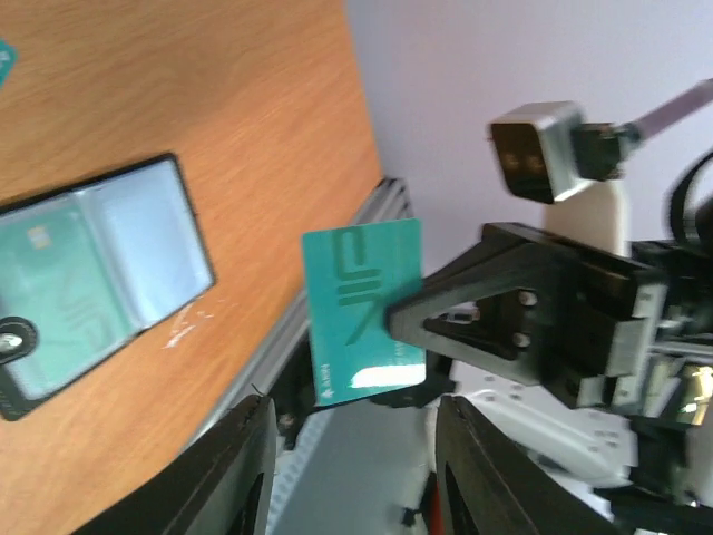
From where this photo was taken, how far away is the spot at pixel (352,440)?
The depth is 57.7cm.

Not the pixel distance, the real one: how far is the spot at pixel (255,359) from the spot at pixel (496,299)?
Best guess: 25.2cm.

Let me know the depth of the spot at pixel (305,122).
Roughly 44.4cm from the viewpoint.

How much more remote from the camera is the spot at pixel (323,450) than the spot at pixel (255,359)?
Close to 11.1cm.

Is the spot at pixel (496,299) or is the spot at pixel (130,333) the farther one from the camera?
The spot at pixel (130,333) is deeper.

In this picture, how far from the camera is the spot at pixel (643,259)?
It's about 21.5cm away.

